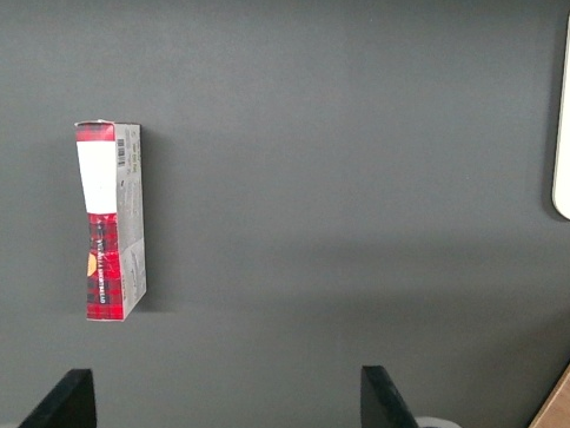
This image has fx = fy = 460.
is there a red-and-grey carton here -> yes
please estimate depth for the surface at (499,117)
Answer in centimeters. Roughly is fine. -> approx. 55 cm
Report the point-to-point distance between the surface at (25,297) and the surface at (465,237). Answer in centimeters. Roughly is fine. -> approx. 55 cm
